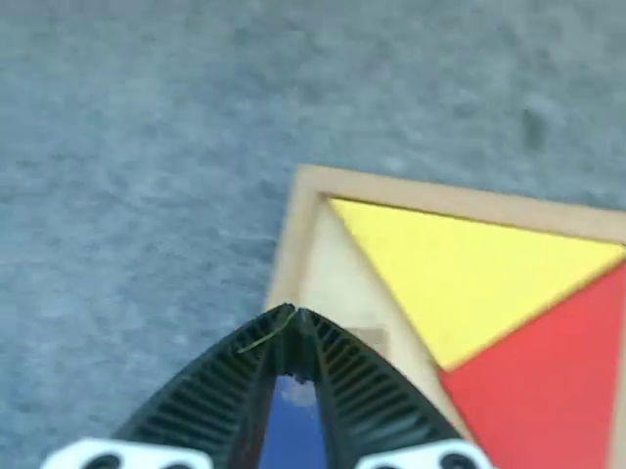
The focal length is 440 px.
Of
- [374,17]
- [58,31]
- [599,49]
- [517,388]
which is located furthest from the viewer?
[58,31]

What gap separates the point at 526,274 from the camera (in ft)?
0.458

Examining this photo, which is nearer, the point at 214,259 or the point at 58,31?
the point at 214,259

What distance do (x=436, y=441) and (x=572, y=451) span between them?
7.3 centimetres

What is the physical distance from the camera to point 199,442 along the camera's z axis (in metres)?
0.079

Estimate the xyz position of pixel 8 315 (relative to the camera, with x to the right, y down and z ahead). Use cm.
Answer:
(-14.0, 3.6, 19.6)

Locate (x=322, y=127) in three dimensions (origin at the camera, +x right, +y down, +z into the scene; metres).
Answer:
(-0.001, -0.043, 0.177)

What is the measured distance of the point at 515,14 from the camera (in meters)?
0.167

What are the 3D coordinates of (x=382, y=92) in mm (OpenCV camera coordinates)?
(23, -56, 174)

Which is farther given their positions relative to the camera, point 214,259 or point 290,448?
point 214,259

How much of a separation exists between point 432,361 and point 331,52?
0.128m

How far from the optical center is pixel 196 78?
0.643ft

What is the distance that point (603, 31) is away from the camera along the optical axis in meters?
0.158

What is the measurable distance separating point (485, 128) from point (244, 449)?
133 mm

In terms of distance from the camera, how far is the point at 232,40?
0.196 m

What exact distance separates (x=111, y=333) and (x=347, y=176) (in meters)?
0.116

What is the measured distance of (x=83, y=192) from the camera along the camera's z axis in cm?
19.9

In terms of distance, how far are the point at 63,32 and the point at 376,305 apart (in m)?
0.208

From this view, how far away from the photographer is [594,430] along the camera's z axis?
12.6 centimetres

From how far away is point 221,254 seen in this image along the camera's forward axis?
0.580 feet

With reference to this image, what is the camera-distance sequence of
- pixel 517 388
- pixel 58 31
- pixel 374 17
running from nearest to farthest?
pixel 517 388 < pixel 374 17 < pixel 58 31

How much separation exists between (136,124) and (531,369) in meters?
0.184

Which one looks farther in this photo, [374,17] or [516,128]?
[374,17]
